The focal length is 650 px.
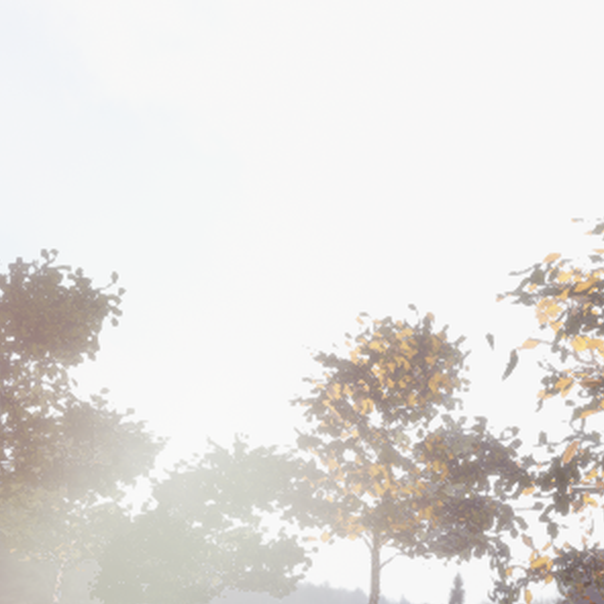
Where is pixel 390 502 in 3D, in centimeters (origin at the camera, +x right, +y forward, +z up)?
(713, 5327, -1688)

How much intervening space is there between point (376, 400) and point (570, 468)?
92.1 ft

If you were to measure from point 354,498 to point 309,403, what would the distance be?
13623 millimetres

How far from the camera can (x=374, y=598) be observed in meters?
56.5

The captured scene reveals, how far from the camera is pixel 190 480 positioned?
53.3m

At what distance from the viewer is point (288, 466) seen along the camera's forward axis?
55.5m

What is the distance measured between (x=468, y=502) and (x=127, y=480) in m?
29.9

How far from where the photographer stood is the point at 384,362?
59622 millimetres

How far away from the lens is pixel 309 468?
52.5 meters

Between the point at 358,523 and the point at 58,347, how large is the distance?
31.8m

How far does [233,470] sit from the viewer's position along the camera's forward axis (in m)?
54.8

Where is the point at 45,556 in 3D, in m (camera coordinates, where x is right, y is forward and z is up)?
(-24.78, 57.21, -24.67)

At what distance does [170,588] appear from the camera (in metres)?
35.4

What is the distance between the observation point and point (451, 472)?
201ft

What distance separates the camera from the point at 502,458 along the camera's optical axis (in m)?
58.8

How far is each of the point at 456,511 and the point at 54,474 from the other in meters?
31.9

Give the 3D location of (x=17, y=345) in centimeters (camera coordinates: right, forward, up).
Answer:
(-1970, 4285, -314)

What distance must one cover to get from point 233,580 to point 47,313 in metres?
27.0
